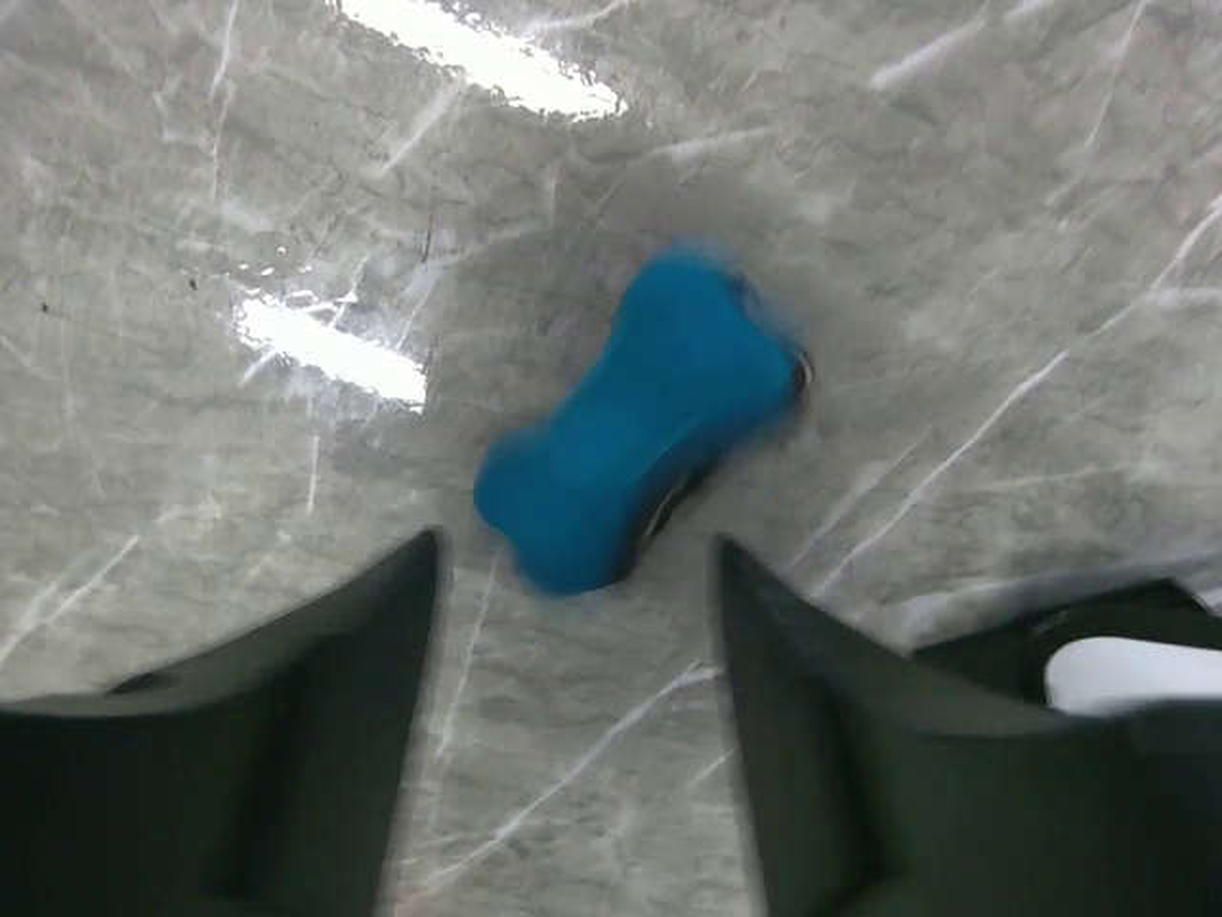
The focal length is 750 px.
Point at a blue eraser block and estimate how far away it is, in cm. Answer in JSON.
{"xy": [642, 425], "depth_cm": 15.1}
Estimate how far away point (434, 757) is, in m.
0.207
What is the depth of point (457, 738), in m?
0.205
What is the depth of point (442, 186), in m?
0.155
